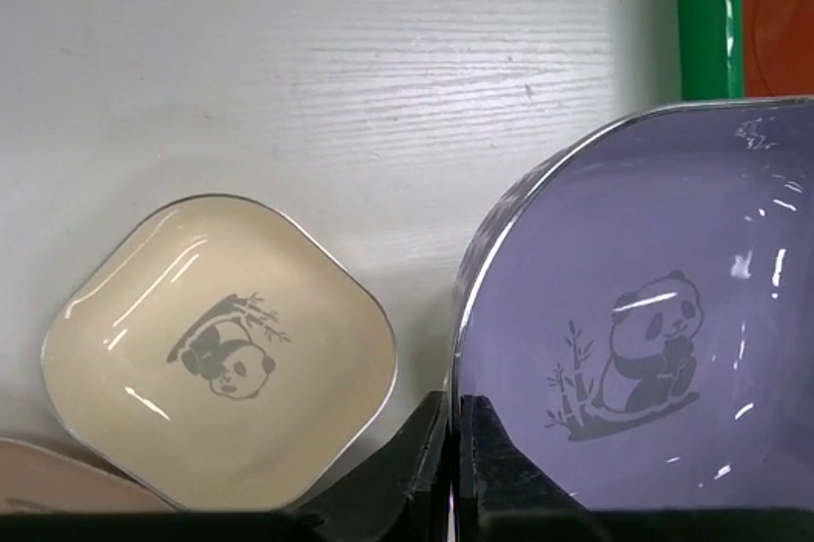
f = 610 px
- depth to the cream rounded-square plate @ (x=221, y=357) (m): 0.319
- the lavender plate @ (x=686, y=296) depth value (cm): 17.6
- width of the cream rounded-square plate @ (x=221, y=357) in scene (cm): 14.4
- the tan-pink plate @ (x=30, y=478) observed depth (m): 0.300
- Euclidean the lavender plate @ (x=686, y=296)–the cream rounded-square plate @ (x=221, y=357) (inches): 9.7
